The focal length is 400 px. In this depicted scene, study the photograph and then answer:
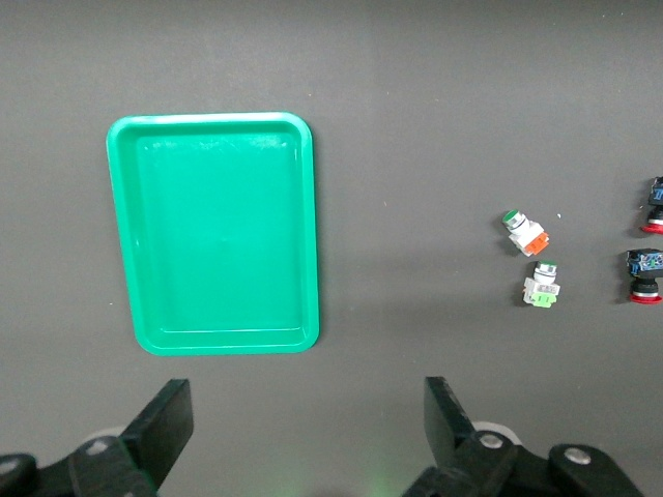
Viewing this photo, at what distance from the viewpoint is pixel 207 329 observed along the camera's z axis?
0.601 m

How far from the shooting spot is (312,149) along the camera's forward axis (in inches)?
21.34

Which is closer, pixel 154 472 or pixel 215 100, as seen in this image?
pixel 154 472

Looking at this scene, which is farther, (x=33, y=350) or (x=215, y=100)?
(x=33, y=350)

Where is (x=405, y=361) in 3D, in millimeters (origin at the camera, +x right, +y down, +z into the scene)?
(109, 168, 619)

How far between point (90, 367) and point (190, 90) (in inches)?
17.43

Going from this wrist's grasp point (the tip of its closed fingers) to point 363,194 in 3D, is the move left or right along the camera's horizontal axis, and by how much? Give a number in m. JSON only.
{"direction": "right", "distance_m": 0.050}

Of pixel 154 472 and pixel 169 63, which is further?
pixel 169 63

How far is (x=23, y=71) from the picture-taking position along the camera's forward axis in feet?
1.690

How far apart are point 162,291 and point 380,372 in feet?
1.151

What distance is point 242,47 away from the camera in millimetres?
511

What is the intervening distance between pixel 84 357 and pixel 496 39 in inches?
29.24

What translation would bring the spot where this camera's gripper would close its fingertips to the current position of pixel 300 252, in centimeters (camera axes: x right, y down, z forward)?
(-3.6, -6.3, 39.3)

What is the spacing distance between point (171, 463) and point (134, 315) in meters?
0.498

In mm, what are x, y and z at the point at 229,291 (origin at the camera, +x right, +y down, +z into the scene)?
(-154, 56, 587)

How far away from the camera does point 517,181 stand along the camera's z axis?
21.86 inches

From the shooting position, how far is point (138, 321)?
1.874 ft

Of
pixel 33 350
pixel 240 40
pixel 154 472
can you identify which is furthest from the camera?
pixel 33 350

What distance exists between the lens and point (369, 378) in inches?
24.62

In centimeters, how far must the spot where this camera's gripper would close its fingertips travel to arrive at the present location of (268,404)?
51.2

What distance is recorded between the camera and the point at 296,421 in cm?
64.3

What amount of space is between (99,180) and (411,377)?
538mm

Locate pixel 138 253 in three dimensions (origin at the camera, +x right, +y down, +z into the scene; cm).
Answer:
(-27.3, 0.0, 55.6)

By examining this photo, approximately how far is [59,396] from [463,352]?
637mm

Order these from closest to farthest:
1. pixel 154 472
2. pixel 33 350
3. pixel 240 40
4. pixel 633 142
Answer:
1. pixel 154 472
2. pixel 240 40
3. pixel 633 142
4. pixel 33 350

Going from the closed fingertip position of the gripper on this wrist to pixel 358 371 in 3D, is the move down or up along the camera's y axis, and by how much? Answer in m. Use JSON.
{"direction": "down", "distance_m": 0.121}

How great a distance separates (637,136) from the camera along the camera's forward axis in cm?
54.2
